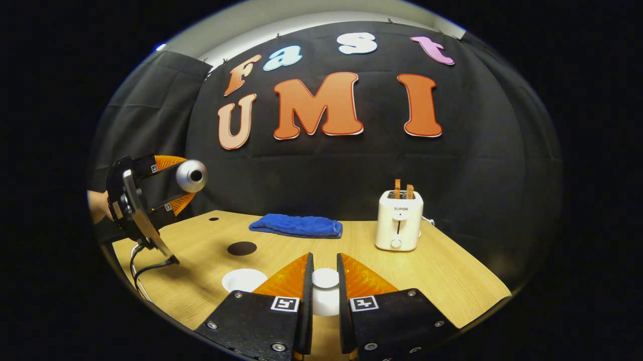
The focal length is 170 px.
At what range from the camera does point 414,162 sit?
0.53 m

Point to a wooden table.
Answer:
[447,281]

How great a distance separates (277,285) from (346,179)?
1.848 ft

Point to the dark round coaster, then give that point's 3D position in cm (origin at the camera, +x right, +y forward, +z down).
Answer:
(241, 248), at (-26.3, 43.6, 23.5)

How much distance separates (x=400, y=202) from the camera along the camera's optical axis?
368 millimetres

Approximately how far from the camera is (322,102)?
1.863 feet

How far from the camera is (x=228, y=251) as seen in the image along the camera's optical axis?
40.0 centimetres

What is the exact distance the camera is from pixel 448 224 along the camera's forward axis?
0.52 meters

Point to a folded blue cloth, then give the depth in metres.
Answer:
(296, 226), 0.579 metres

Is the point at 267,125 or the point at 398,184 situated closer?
the point at 398,184

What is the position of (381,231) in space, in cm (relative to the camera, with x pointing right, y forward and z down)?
(15.9, 40.4, 14.6)

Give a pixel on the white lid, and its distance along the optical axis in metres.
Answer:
[325,278], 0.109 metres

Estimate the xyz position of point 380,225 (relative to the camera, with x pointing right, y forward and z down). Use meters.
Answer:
(0.157, 0.407, 0.128)

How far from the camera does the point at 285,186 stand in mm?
703

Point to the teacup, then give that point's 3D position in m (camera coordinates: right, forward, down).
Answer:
[326, 298], at (0.003, 0.089, 0.093)

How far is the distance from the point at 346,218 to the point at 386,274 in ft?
1.30

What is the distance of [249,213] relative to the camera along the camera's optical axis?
0.80 m

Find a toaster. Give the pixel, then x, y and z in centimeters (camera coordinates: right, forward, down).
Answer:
[399,220], at (19.2, 36.3, 10.3)

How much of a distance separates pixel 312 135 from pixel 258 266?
0.55 meters

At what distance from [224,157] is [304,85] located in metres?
0.59

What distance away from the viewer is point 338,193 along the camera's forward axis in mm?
653

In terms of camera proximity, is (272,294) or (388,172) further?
(388,172)

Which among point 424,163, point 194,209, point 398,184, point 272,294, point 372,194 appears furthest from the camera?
point 194,209
